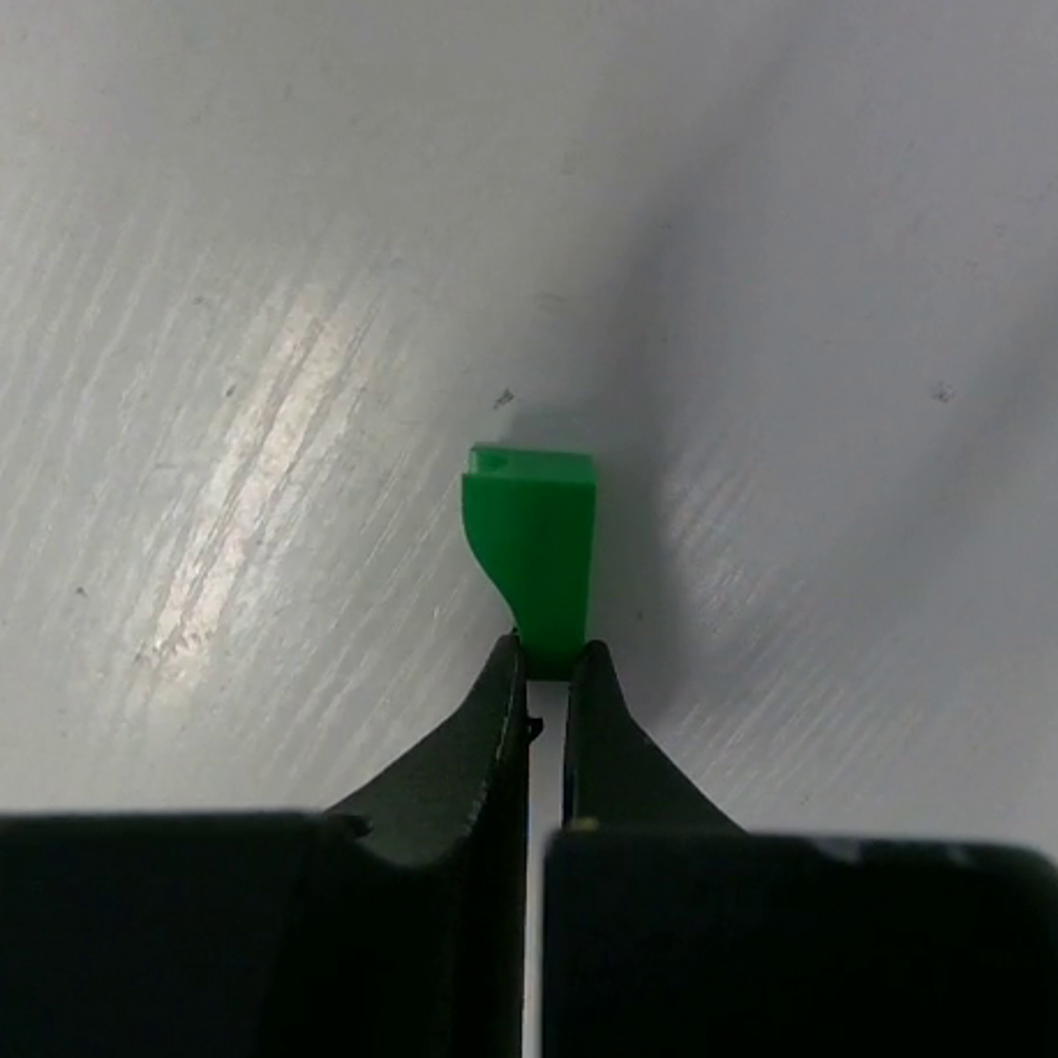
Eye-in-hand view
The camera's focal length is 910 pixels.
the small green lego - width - 1.6 cm
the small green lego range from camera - 12.7 cm
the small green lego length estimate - 2.7 cm
